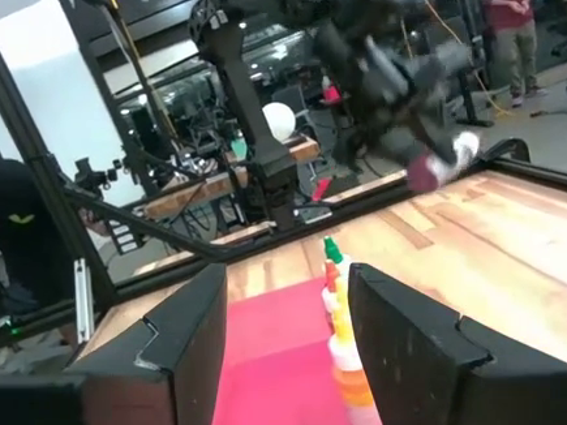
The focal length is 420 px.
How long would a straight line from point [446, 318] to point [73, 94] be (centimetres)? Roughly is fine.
401 centimetres
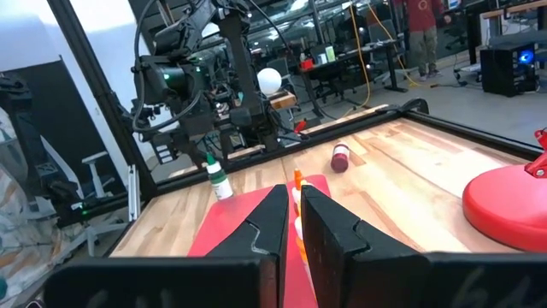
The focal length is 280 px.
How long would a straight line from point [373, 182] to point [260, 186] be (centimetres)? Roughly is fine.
25 centimetres
